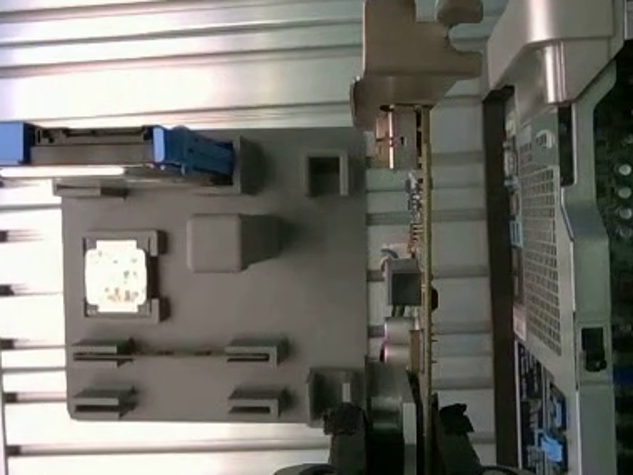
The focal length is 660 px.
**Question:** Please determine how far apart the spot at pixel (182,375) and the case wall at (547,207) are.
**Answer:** 28.5 cm

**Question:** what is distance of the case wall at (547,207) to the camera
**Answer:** 32.4 cm

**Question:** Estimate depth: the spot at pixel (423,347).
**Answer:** 15.0 cm

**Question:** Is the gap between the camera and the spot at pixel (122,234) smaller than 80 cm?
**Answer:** yes

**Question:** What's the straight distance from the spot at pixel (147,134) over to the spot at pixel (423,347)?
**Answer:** 21.5 cm

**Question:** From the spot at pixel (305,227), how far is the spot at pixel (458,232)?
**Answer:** 10.8 cm

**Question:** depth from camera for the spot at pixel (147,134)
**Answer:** 32.1 cm

